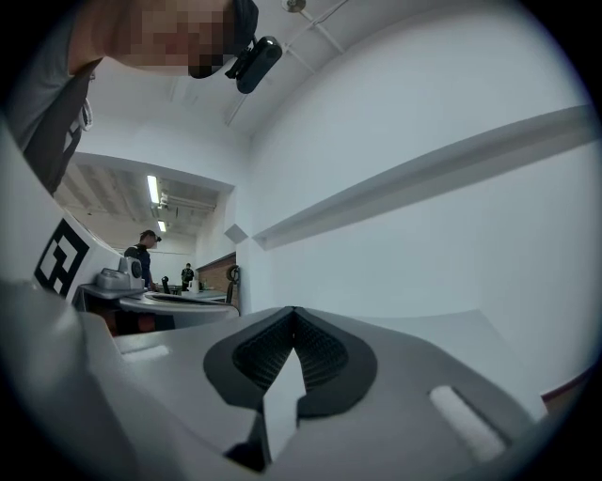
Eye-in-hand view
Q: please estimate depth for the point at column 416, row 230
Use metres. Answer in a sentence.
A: In camera coordinates, the point at column 416, row 230 has a depth of 0.58 metres.
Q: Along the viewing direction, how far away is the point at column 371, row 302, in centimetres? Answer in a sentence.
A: The point at column 371, row 302 has a depth from the camera of 71 centimetres.
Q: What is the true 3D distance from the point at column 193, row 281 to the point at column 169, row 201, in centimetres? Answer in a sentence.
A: Going straight from the point at column 193, row 281 to the point at column 169, row 201 covers 179 centimetres.
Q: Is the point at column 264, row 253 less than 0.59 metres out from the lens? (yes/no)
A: No.
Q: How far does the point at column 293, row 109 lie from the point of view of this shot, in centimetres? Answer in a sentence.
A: The point at column 293, row 109 appears at a camera distance of 112 centimetres.
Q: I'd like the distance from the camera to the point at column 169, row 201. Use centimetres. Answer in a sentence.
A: The estimated depth of the point at column 169, row 201 from the camera is 236 centimetres.
